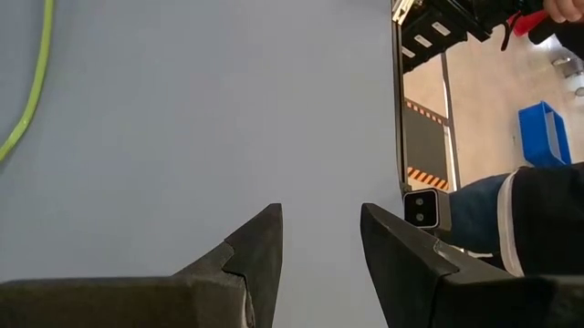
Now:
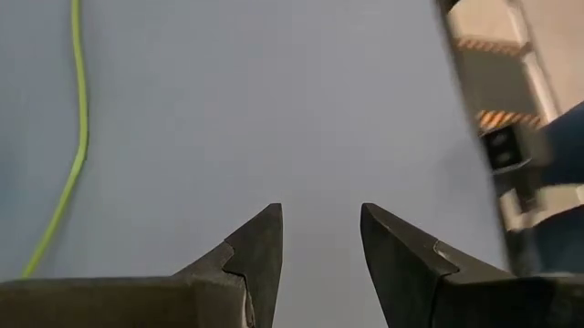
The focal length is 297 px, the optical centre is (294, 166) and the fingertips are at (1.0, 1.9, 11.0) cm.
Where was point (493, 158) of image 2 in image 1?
[409, 216]
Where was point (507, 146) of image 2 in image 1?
[423, 208]
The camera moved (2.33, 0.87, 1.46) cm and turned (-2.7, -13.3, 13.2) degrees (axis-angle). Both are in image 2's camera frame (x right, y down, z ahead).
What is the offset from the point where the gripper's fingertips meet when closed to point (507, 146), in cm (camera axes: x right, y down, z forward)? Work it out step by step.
Same point in image 1: (423, 208)
Lens distortion: small, but the shift is too small to rely on once the turn is undone
Estimated depth ≈ 27.7 cm
Right of the camera ≈ 20.1 cm
Down from the camera ≈ -2.0 cm
From the fingertips = (right, down, depth) - fingertips = (20.1, -2.0, 27.7) - (1.0, 1.9, 11.0) = (19.1, -3.9, 16.7) cm
Between the fingers? no
